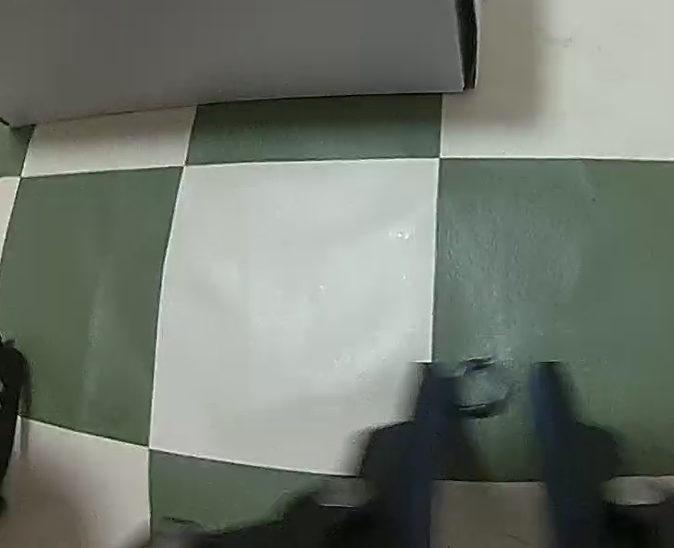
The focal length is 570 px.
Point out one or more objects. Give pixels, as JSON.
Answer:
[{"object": "small dark ring", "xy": [482, 385]}]

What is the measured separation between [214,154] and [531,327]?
0.100 meters

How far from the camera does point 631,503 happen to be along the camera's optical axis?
0.067 metres

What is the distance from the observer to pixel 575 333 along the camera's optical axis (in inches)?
4.91

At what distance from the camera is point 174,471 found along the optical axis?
14.4cm

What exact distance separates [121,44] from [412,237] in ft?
0.310

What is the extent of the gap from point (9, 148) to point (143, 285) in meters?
0.095

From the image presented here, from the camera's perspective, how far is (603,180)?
13.1 cm

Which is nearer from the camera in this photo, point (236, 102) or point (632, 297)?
point (632, 297)

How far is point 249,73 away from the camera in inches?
5.90

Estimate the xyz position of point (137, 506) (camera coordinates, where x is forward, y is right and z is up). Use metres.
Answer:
(0.145, -0.059, -0.064)

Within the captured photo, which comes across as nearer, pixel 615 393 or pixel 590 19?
pixel 615 393

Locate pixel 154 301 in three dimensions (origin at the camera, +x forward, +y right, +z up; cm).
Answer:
(15.8, -5.2, -0.8)

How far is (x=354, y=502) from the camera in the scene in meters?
0.077

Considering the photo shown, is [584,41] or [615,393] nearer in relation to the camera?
[615,393]

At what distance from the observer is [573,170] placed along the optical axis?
134 mm

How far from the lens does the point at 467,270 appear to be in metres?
0.136

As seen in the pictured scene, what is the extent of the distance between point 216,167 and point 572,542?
0.134 metres
